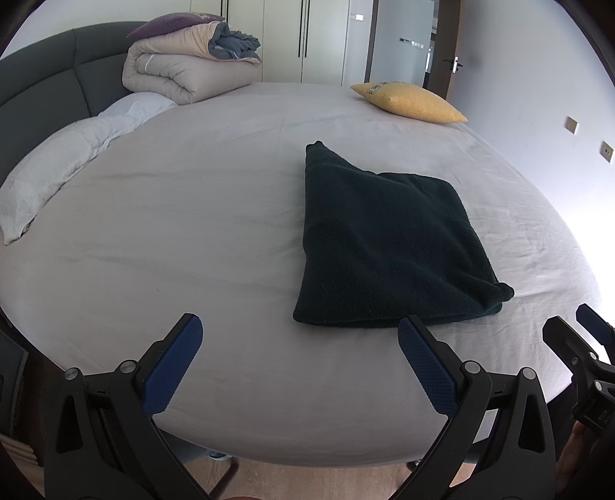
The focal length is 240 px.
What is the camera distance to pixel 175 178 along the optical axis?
361mm

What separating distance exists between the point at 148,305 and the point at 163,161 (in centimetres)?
35.4

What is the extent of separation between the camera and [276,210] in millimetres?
300

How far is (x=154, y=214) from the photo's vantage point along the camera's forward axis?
29.3 cm

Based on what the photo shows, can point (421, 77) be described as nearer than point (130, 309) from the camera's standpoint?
No

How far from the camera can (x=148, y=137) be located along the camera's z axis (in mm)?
540

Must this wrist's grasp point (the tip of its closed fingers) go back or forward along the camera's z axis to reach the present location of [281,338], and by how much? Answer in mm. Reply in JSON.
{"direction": "forward", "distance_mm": 54}

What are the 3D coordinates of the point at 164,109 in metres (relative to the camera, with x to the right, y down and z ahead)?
(-0.603, -0.630, 0.773)

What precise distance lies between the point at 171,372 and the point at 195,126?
0.69 metres

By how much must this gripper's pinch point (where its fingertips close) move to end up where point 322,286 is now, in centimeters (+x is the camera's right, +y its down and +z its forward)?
(1.8, -0.6, 6.6)

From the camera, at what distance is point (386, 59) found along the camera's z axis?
2237 mm

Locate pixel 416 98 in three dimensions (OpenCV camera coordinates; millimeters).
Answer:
(411, -547, 637)

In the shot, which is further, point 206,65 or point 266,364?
point 206,65

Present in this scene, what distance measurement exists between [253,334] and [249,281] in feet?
0.18

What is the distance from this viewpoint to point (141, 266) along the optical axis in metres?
0.23

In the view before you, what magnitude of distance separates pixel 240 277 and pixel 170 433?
0.524 ft

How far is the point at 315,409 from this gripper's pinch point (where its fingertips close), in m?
0.08

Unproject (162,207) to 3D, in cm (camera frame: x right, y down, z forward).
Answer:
(-20.5, -6.7, 30.3)

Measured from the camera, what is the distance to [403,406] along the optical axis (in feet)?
0.48

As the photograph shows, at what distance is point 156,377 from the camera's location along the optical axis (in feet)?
0.21

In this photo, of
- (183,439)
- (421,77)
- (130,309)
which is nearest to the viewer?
(183,439)

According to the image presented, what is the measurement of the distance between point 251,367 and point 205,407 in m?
0.05

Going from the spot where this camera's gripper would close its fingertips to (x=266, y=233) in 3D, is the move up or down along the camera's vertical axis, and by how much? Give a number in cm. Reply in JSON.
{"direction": "up", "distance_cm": 5.7}

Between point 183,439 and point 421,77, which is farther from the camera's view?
point 421,77

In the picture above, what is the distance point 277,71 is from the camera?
1.76 metres

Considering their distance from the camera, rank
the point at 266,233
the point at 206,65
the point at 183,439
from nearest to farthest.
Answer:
1. the point at 183,439
2. the point at 266,233
3. the point at 206,65

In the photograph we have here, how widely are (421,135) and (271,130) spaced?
0.46 m
